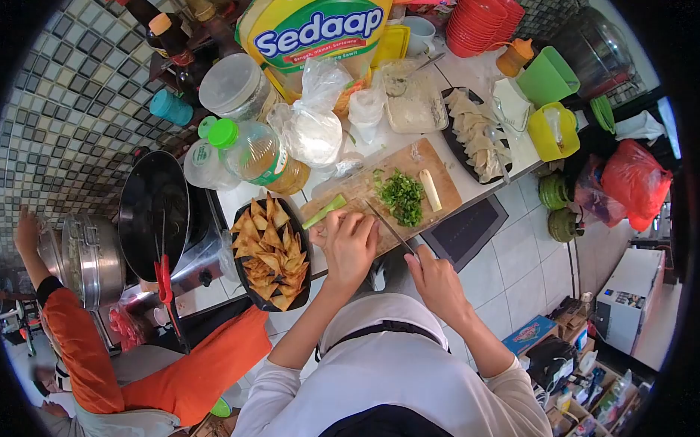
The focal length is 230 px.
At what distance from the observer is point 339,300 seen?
32.4 cm

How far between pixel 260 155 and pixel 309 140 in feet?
0.344

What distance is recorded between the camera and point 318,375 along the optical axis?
0.761ft

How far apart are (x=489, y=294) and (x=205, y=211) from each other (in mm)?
1636

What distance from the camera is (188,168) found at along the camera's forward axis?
34.2cm

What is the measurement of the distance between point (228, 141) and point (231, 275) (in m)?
0.442

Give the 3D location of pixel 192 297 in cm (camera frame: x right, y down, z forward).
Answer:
(-54.5, 27.5, 62.9)

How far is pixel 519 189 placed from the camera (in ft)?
4.195

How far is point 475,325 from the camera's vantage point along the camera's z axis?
0.272 m

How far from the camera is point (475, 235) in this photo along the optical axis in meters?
1.279

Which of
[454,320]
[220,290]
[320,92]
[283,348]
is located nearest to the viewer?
[320,92]

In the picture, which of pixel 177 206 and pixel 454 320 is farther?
pixel 177 206

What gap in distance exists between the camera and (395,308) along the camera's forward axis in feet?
1.398

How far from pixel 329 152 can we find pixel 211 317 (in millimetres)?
1025

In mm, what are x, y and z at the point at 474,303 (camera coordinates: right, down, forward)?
(853, 565, 1323)

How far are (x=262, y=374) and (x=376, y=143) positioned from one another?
0.456 meters

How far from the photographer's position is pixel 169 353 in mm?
492

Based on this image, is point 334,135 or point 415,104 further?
point 415,104

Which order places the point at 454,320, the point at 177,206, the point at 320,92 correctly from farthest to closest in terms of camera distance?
the point at 177,206, the point at 454,320, the point at 320,92

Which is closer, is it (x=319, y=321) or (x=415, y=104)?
(x=319, y=321)

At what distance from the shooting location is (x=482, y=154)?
0.395m

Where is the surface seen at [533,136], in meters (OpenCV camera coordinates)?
(0.453, -0.203, 0.400)

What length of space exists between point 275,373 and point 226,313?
2.956 feet
